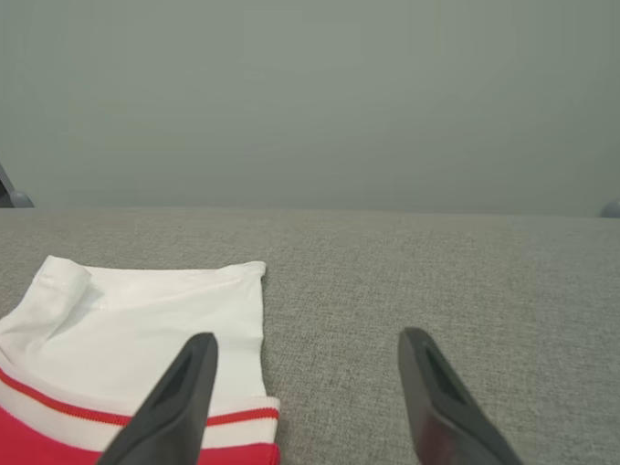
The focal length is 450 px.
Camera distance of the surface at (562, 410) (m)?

0.163 meters

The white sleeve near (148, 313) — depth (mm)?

227 millimeters

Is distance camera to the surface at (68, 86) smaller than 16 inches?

no

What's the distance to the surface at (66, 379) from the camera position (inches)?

7.6 inches

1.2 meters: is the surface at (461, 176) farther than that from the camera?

no

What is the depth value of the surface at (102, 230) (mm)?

344 millimeters

